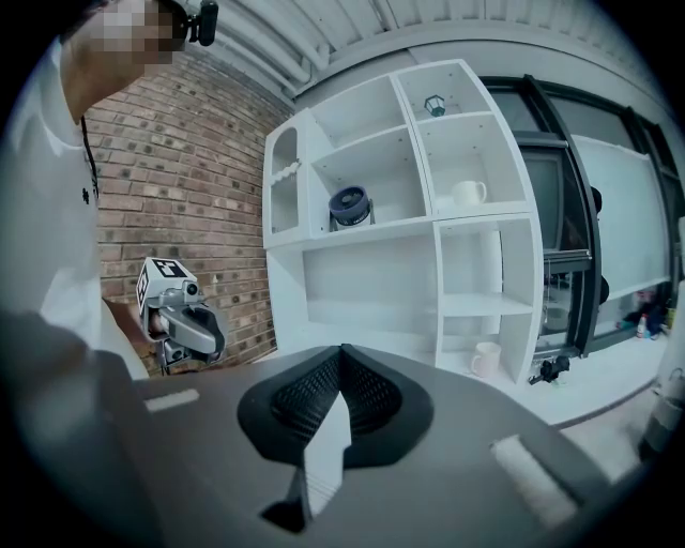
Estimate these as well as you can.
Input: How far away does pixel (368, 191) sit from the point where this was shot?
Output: 720 millimetres.
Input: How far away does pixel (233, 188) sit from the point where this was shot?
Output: 701 millimetres.
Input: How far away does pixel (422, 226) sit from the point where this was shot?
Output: 469 millimetres.
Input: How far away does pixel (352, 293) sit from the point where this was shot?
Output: 843 millimetres.
